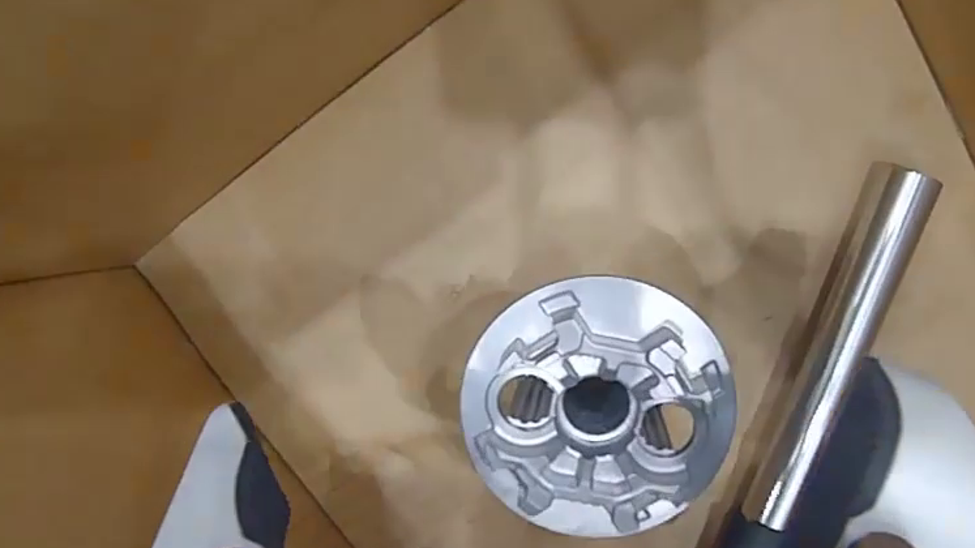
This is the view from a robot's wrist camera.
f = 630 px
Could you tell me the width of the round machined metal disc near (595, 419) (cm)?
Maybe 5.9 centimetres.
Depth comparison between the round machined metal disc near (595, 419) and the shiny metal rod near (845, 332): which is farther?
The shiny metal rod is further away.
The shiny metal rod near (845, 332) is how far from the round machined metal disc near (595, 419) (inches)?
I get 3.2 inches.
